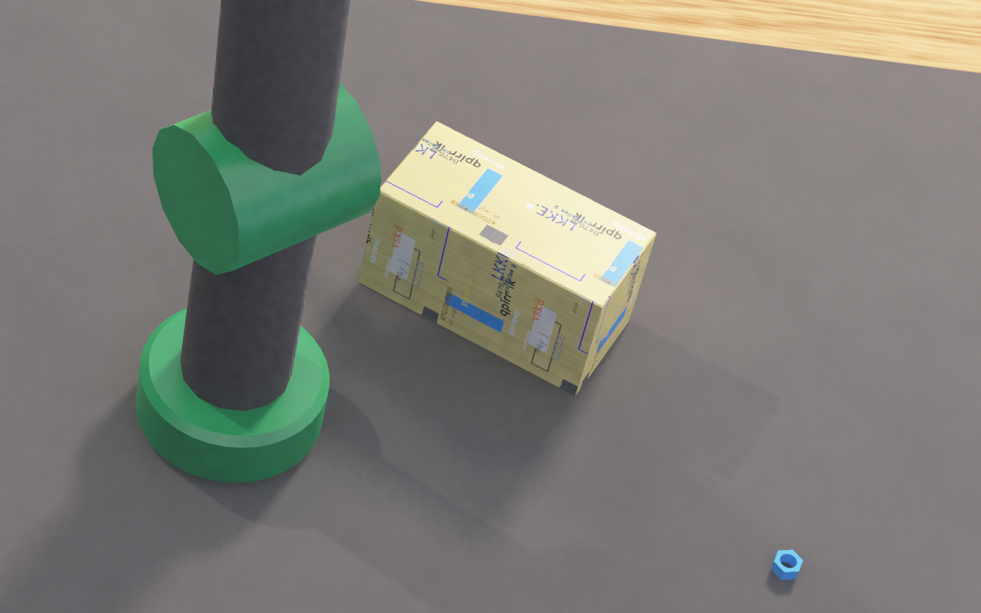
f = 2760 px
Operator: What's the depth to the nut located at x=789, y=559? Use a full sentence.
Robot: The scene depth at the nut located at x=789, y=559 is 1.34 m.
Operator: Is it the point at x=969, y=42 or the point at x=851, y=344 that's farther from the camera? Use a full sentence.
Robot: Of the two, the point at x=969, y=42 and the point at x=851, y=344, the farther is the point at x=969, y=42.
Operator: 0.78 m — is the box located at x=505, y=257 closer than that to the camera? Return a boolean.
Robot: False
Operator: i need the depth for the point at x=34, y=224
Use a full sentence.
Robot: The point at x=34, y=224 sits 1.40 m from the camera.
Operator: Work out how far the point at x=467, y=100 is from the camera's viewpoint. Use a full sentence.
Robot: The point at x=467, y=100 has a depth from the camera of 1.52 m.
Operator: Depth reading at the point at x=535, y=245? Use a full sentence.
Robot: In this image, the depth of the point at x=535, y=245 is roughly 1.36 m.
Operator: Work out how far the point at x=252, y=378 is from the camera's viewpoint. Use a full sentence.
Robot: The point at x=252, y=378 has a depth from the camera of 1.28 m.
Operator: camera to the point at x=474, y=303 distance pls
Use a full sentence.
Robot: The range from the camera to the point at x=474, y=303 is 1.38 m.
